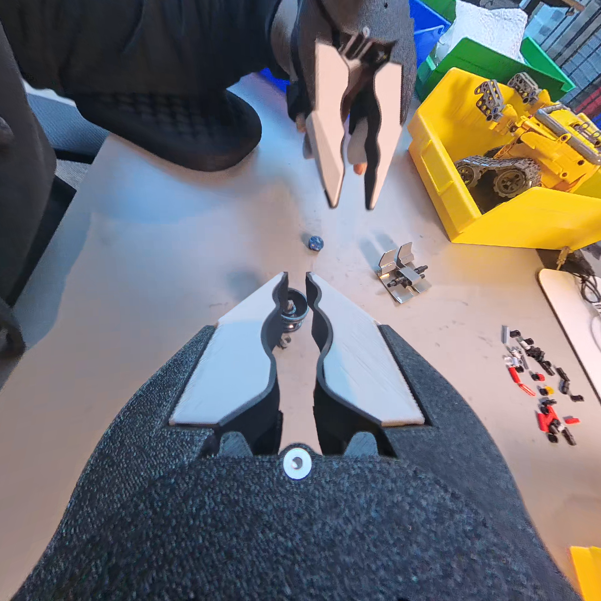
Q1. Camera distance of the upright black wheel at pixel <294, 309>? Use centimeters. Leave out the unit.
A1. 19.2

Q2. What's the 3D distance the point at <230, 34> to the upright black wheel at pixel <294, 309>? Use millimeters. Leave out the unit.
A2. 267

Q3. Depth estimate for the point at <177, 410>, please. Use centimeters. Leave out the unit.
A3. 6.6

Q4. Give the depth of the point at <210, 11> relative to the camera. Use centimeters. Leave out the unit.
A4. 22.7

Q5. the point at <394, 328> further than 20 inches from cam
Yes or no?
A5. No

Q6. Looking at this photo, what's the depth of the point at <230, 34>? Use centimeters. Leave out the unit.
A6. 23.7

